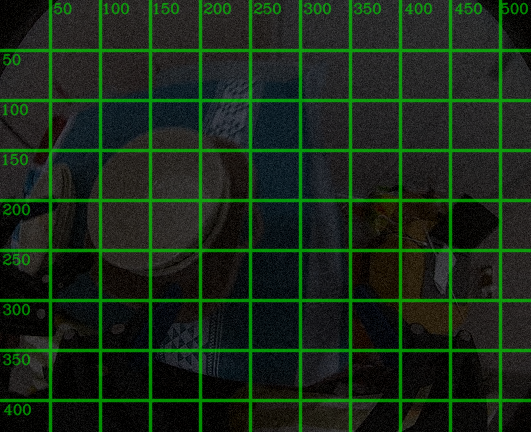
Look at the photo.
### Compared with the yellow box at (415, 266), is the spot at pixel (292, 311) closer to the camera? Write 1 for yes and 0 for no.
1

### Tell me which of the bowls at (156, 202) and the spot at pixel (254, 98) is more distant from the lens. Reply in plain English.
The spot at pixel (254, 98), it's more distant.

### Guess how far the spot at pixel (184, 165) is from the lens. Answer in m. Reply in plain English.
Somewhere near 0.168 metres.

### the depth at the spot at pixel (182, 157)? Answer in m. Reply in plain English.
Looks like 0.162 metres.

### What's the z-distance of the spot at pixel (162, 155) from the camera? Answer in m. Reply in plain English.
Its depth is about 0.159 metres.

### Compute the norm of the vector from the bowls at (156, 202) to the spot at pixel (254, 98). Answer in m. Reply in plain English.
0.191 metres or so.

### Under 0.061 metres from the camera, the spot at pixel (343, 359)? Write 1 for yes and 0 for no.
0

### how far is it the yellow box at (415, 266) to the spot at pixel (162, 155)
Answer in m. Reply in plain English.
Roughly 0.655 metres.

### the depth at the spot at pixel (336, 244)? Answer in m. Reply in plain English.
Somewhere near 0.152 metres.

